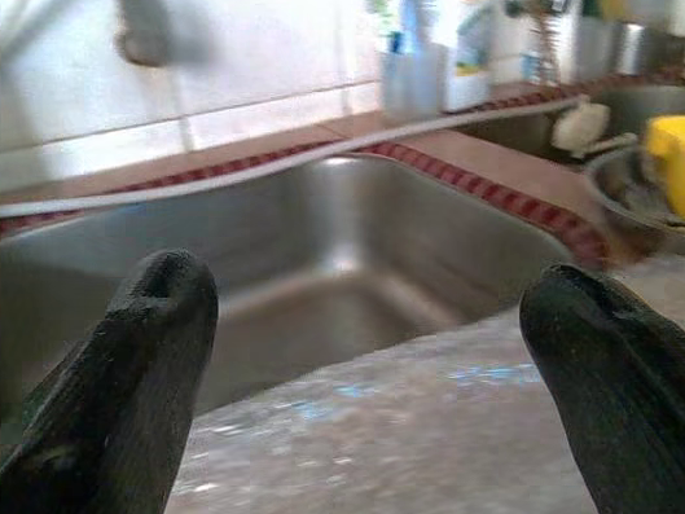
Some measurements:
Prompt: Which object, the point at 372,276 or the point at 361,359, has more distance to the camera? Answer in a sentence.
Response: Of the point at 372,276 and the point at 361,359, the one sitting further away is the point at 372,276.

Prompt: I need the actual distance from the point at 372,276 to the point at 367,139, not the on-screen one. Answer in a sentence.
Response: The real-world distance between the point at 372,276 and the point at 367,139 is approximately 13.9 centimetres.

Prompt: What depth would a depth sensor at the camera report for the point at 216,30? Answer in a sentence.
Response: The camera's distance to the point at 216,30 comes out to 50.5 centimetres.

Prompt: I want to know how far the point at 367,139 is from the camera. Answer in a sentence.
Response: The camera sees the point at 367,139 at a depth of 50.6 centimetres.

